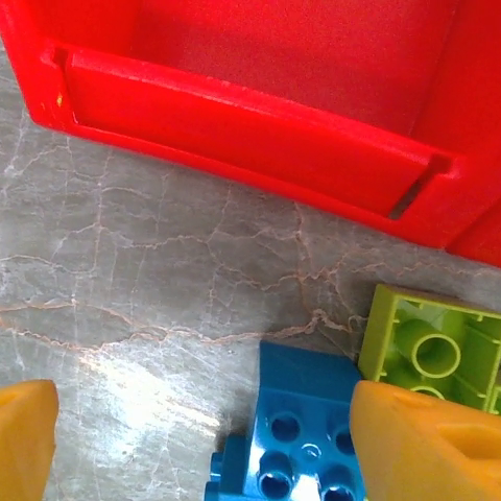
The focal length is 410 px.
- With pixel rows counted downward from the top edge, which has the smaller row number, the green lego at (433, 344) or the small blue plastic brick at (296, 456)?
- the green lego
- If this photo were flipped upside down, would the small blue plastic brick at (296, 456) appear below the green lego at (433, 344)?
- no
- If the wrist camera were aimed at the small blue plastic brick at (296, 456), which way should it pan to aim at the green lego at (433, 344), right or left?
- right
- If the gripper swept sideways toward the green lego at (433, 344), which of its sides, left or right, would the gripper reach first, as seen from the camera?
- left
